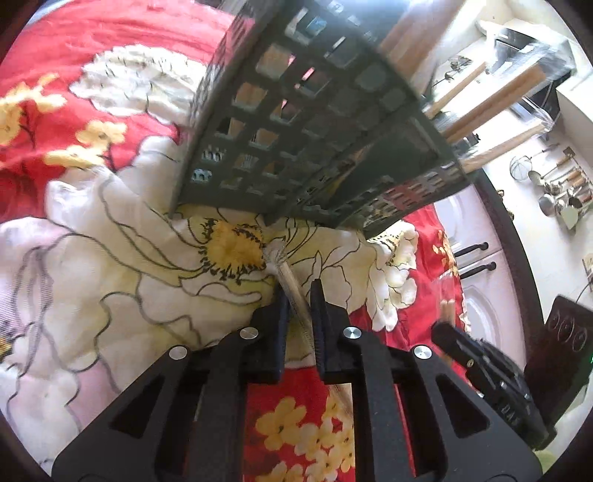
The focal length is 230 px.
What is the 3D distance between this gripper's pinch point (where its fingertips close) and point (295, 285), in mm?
23

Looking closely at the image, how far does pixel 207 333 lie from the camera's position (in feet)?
0.27

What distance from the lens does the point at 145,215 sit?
0.08 metres

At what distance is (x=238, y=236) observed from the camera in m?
0.11

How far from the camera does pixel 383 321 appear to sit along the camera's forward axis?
0.16m

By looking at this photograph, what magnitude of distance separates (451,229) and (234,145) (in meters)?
0.64

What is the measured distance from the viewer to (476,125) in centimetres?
8.1

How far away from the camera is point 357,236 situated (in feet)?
0.53

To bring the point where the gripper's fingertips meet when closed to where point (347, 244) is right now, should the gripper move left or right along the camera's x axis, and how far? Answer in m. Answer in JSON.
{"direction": "right", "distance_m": 0.035}

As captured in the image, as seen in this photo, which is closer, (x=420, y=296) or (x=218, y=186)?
(x=218, y=186)

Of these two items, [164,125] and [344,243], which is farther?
[344,243]

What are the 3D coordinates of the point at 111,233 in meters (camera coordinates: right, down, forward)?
(-0.074, -0.001, 0.069)

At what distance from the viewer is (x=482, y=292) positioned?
38.4 centimetres

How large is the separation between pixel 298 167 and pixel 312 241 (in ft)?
0.17

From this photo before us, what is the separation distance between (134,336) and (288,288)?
7.3 cm

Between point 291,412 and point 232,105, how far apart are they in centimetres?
13.0

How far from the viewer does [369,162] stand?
0.11 m

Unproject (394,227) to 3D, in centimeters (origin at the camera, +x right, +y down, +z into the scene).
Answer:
(10.4, -1.0, 22.4)

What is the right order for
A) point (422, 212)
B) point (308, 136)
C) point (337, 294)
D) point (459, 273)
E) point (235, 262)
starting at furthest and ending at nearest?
point (459, 273)
point (422, 212)
point (337, 294)
point (235, 262)
point (308, 136)

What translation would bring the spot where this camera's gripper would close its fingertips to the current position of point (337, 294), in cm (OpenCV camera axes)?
(2.6, 0.1, 0.5)

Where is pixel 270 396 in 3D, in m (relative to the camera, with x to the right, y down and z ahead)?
(-0.012, 0.073, 0.086)

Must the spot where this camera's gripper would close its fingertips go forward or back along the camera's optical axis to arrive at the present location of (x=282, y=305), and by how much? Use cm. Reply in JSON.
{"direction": "back", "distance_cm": 3.2}

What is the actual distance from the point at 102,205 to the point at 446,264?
42.1cm

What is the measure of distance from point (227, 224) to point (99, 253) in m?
0.06

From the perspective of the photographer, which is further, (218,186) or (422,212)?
(422,212)

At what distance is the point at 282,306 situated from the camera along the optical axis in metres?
0.10

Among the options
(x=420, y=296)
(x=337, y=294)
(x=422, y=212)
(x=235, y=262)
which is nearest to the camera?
(x=235, y=262)
